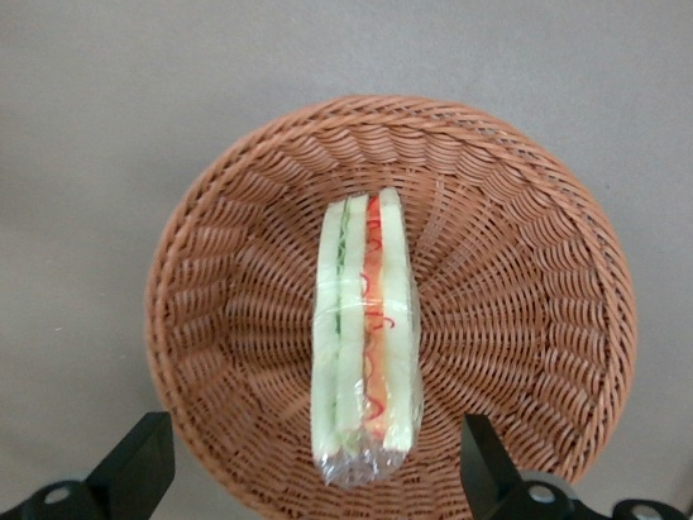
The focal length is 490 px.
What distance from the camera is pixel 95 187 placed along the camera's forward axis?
349 mm

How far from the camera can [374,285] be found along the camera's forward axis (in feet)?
0.853

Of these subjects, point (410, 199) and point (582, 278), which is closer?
point (582, 278)

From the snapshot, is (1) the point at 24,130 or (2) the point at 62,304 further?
(2) the point at 62,304

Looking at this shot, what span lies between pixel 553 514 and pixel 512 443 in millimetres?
255

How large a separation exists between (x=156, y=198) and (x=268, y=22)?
141 millimetres

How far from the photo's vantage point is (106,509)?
0.112 meters

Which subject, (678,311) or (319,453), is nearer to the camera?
(319,453)

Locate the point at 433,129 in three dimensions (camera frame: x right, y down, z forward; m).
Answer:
(0.046, -0.069, 0.258)

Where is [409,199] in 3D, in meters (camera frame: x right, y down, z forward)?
(0.040, -0.039, 0.315)

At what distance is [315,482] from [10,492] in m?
0.273

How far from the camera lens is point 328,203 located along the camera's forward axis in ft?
1.055

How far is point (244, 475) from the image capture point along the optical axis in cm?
33.4

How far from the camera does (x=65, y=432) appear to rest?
399 millimetres

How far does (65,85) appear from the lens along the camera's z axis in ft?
1.099

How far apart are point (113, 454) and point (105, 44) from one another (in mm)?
296

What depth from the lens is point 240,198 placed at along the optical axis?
0.988ft

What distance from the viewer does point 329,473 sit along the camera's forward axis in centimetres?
22.3

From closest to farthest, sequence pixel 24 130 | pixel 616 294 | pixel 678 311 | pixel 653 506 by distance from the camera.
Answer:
1. pixel 653 506
2. pixel 616 294
3. pixel 678 311
4. pixel 24 130

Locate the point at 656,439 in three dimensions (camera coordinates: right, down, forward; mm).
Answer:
(224, 129, 345)

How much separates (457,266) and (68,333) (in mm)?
296

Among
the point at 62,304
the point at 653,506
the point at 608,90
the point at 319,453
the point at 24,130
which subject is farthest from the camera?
the point at 62,304

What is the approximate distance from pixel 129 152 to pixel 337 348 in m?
0.210
